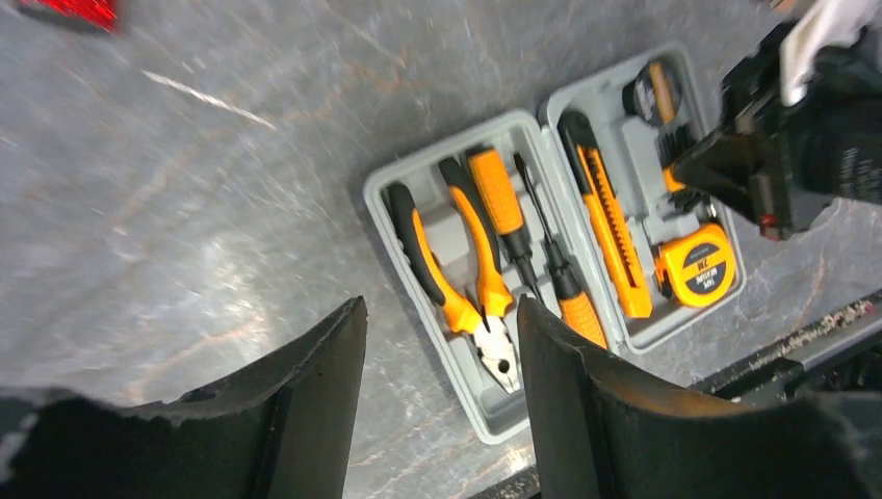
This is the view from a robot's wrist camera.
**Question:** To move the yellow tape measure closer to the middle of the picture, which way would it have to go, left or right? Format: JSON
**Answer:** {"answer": "left"}

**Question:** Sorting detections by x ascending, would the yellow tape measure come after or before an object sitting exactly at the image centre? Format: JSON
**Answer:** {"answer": "after"}

